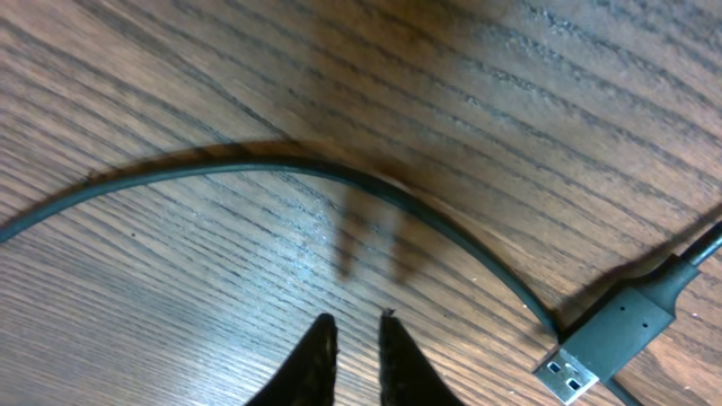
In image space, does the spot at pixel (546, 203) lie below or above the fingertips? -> above
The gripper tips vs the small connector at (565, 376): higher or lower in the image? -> higher
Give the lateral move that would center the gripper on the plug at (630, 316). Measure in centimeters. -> 7.0 right
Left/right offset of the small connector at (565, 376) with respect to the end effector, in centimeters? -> 5.8 right
